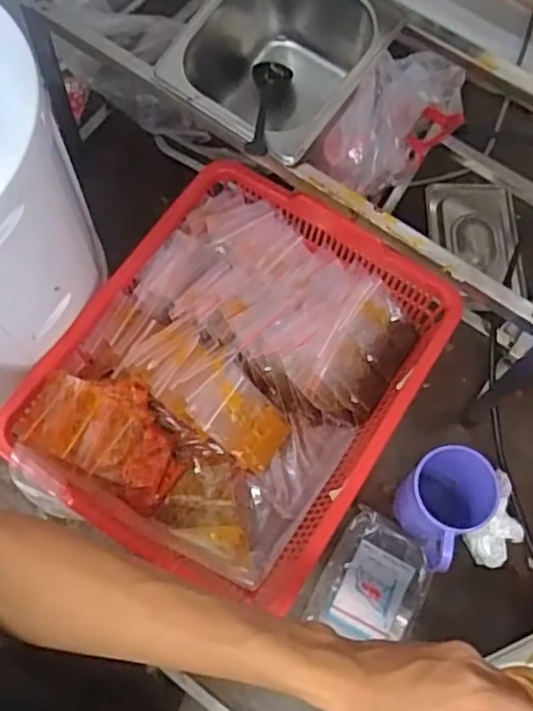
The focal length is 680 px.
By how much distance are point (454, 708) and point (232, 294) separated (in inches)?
16.86

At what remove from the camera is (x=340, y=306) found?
0.71 m

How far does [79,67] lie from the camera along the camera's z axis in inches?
28.20

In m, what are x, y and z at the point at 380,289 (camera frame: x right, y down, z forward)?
(0.125, -0.072, 0.737)

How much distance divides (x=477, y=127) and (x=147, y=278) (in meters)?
0.48

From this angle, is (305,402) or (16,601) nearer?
(16,601)

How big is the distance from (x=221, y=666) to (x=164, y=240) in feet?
1.39

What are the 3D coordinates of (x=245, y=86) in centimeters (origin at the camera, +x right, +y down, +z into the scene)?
(-2.1, -26.9, 67.6)

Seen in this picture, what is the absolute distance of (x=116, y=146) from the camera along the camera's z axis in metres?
0.90

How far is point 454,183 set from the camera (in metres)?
0.85

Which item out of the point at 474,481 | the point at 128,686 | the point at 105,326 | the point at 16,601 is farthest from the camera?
the point at 105,326

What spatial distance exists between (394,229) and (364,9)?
208 mm

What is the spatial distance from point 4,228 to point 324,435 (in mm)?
391

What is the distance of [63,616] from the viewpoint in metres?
0.42

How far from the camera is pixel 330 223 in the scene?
2.398 ft

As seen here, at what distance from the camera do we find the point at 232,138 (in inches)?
24.02

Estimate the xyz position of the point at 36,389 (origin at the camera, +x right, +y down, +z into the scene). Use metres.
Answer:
(-0.219, 0.033, 0.641)

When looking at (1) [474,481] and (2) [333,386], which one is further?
(2) [333,386]

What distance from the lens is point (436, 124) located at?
0.75 metres

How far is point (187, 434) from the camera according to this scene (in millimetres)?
721

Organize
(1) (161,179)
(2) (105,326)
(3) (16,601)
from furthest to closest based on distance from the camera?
1. (1) (161,179)
2. (2) (105,326)
3. (3) (16,601)

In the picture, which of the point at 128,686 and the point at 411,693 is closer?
the point at 411,693

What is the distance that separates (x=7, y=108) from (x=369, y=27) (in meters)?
0.33
